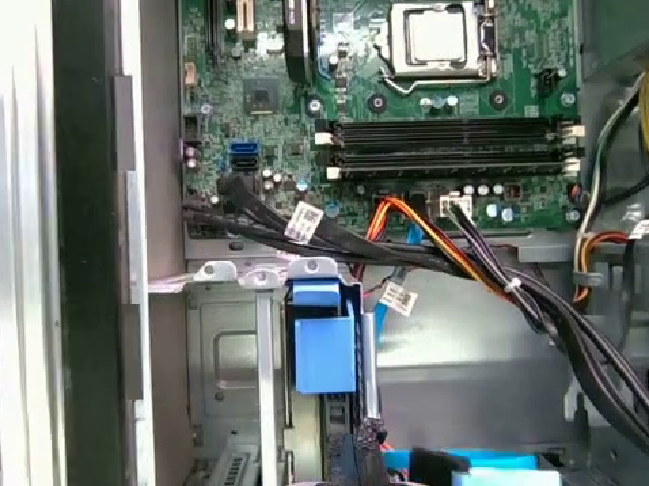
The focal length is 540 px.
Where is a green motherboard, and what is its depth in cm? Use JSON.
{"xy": [273, 97], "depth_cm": 32.7}
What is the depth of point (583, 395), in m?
0.29
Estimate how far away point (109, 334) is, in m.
0.17
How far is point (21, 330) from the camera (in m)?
0.34
